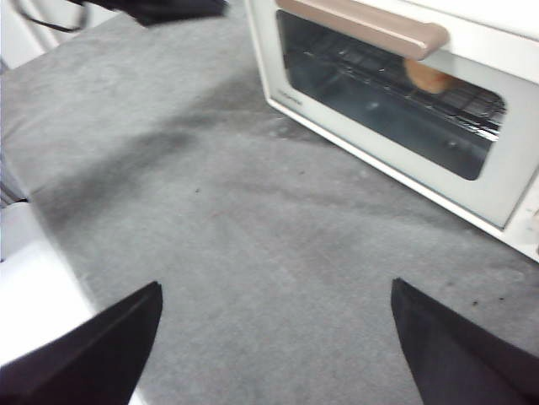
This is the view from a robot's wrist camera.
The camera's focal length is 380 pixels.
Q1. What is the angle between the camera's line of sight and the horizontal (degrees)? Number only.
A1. 53

